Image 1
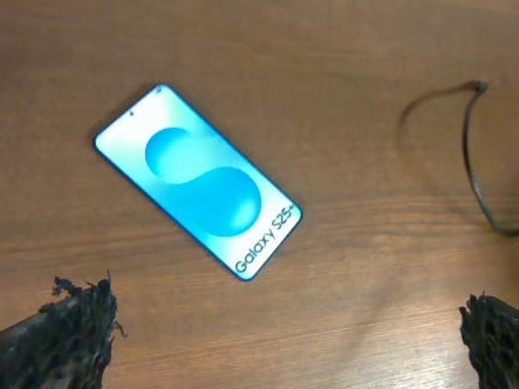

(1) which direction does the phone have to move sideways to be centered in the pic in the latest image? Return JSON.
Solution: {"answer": "right"}
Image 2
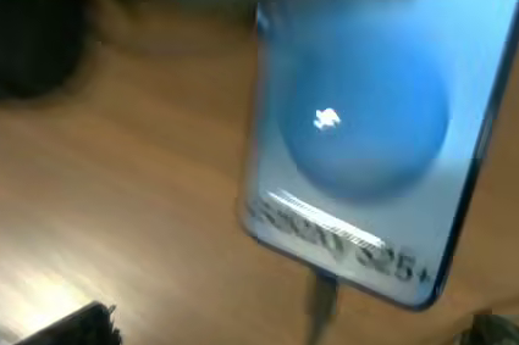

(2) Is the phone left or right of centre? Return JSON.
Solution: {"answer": "right"}
